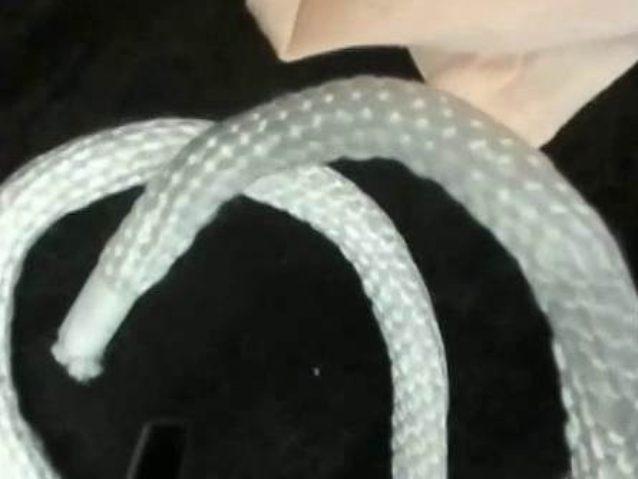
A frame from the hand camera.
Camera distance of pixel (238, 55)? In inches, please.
9.2 inches
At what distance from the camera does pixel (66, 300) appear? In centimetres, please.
23.8 centimetres
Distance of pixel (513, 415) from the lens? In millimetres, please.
264 millimetres
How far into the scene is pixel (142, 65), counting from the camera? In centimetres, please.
23.0 centimetres
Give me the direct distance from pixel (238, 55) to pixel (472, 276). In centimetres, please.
7.6 centimetres
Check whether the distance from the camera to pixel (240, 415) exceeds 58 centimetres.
no
